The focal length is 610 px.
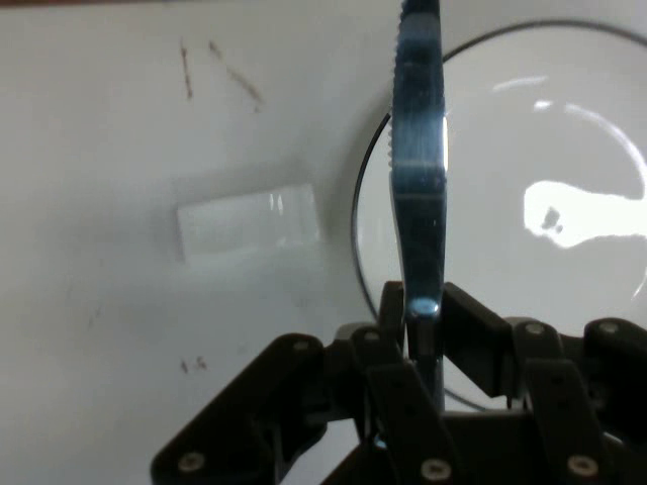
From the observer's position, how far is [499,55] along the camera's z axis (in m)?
0.302

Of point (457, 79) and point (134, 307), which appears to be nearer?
point (457, 79)

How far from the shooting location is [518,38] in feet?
0.983

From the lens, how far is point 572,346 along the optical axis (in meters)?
0.152

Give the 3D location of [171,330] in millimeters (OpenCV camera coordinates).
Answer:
(-82, 48, 328)

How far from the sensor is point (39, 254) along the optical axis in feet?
1.086

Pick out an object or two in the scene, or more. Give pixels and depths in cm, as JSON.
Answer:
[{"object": "white plate", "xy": [547, 212], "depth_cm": 30.9}, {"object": "white block", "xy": [249, 222], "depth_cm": 30.5}, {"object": "serrated blade", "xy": [418, 152], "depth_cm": 14.0}]

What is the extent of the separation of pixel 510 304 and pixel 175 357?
0.177 m

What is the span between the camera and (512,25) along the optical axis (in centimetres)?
30.8

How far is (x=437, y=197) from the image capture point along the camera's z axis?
0.145 metres

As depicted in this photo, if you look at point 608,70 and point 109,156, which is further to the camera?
point 109,156

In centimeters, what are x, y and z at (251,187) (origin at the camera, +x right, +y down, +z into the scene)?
(-3.8, -2.9, 32.1)

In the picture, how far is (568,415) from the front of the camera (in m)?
0.104

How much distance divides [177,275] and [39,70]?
0.130 meters

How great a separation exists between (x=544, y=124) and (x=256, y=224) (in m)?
0.152

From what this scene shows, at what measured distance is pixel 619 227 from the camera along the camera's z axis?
12.06 inches

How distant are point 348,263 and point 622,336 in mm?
184
